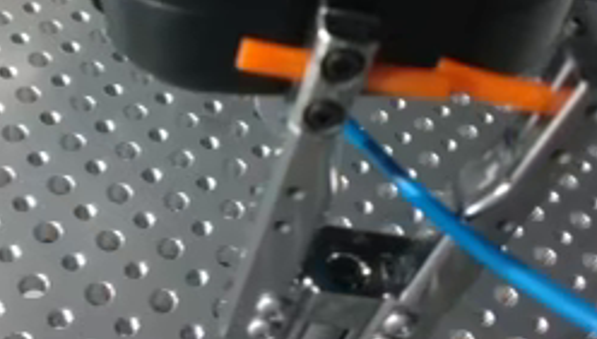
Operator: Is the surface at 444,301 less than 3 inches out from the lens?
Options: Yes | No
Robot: No
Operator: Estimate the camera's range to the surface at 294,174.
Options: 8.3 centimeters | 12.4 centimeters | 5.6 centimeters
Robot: 8.3 centimeters
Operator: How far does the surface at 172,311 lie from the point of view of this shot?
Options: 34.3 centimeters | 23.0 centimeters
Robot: 23.0 centimeters
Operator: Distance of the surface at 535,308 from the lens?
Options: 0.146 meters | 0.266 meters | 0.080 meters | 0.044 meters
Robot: 0.266 meters
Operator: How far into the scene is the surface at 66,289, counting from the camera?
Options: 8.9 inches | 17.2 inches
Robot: 8.9 inches
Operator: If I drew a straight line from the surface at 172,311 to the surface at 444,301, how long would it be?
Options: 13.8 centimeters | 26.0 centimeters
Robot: 13.8 centimeters
